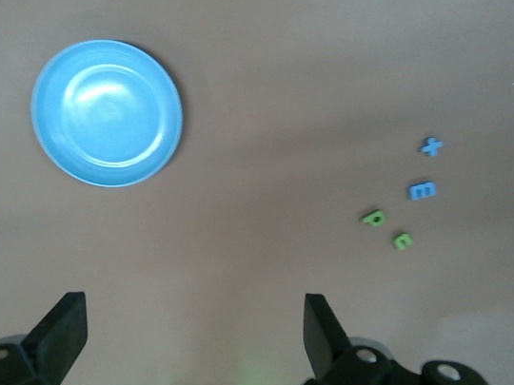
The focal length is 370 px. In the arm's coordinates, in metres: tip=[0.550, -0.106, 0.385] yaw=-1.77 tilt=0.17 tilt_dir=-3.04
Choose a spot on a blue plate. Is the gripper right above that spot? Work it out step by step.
Blue plate: at (105, 111)
Spot straight below the gripper: (196, 150)
Gap right in the picture ≈ -0.126 m
Gap up in the picture ≈ 0.060 m
Picture right, in the arm's axes = (cos(yaw), sin(yaw)) = (cos(-1.77), sin(-1.77)) = (-0.198, -0.980)
Picture up, in the arm's axes = (-sin(yaw), cos(yaw)) = (0.980, -0.198)
Move = gap right * picture right + gap up * picture up = -0.126 * (-0.198, -0.980) + 0.060 * (0.980, -0.198) = (0.084, 0.112) m
New position = tip + move = (0.550, -0.106) + (0.084, 0.112) = (0.634, 0.006) m
Length of the move = sqrt(0.084^2 + 0.112^2) = 0.140 m
Lined up (within 0.02 m)? 0.140 >= 0.02, so no
